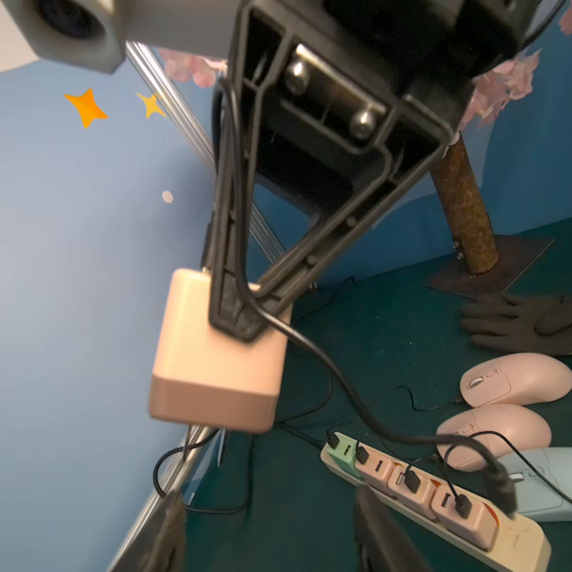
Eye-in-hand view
How far ahead of the fingertips, in the direction they point, is the pink mouse at 519,378?
a. 23cm b. 10cm c. 15cm d. 35cm
Answer:
a.
Should you shift left or right to be lined up with the white power strip at 519,553?
a. left b. right
Answer:
b.
How far left/right must the TCP travel to sit in line with the pink mouse at 519,378?
a. left 29cm b. right 29cm
Answer:
b.
image from the wrist: is it up or down to get on the white power strip at 519,553
a. up b. down
Answer:
b.
